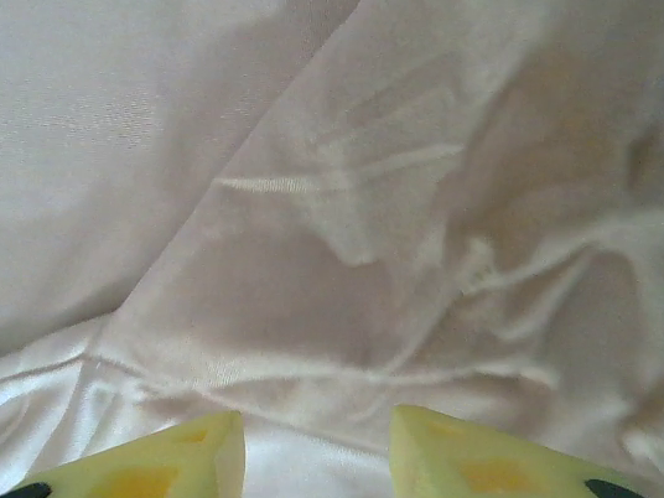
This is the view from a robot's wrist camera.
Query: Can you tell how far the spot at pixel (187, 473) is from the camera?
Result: 66 millimeters
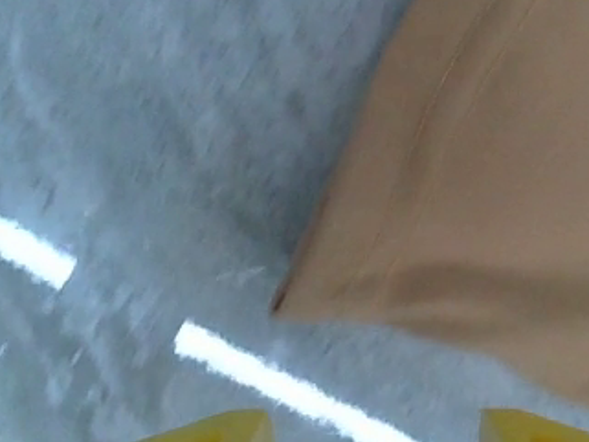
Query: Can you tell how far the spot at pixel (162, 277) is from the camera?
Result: 124 millimeters
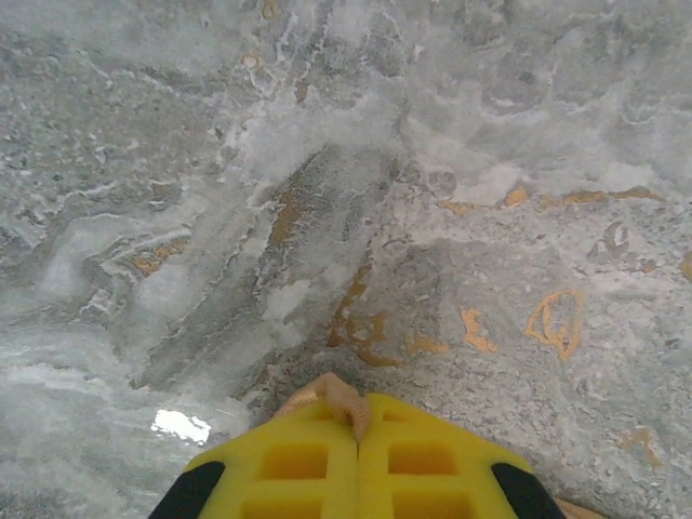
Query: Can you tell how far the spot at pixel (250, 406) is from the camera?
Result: 96 millimeters
